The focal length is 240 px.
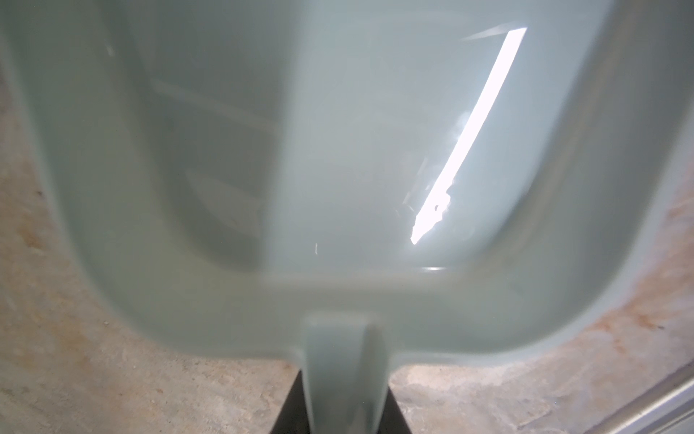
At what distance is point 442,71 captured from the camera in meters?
0.061

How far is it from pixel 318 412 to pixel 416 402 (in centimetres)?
7.1

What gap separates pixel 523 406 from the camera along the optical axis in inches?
4.55

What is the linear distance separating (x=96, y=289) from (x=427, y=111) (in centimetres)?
13.6

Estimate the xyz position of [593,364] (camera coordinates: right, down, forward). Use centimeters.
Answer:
(10.8, 5.2, 10.1)

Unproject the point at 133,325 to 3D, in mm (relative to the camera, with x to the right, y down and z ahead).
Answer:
(-88, 38, 105)

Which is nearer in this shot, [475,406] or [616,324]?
[616,324]

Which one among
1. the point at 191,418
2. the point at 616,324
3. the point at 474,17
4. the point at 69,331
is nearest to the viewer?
the point at 474,17

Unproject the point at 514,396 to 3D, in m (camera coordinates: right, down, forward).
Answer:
(0.083, 0.072, 0.112)

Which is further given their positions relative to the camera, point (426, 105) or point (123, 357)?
point (123, 357)

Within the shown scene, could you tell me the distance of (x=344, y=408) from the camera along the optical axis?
0.076 meters

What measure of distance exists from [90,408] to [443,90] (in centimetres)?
23.3

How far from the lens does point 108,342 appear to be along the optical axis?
0.115 meters

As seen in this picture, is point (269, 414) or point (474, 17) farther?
point (269, 414)

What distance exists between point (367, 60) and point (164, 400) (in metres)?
0.180

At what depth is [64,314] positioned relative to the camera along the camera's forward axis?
4.29 inches

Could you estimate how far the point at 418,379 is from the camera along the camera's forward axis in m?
0.112

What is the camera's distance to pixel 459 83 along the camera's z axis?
0.062 metres

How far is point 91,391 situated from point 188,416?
0.180 ft

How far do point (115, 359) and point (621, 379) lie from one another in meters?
0.233

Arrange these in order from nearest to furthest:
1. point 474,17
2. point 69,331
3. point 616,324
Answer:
1. point 474,17
2. point 616,324
3. point 69,331

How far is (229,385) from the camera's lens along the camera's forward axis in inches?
4.85

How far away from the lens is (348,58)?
6.3 centimetres
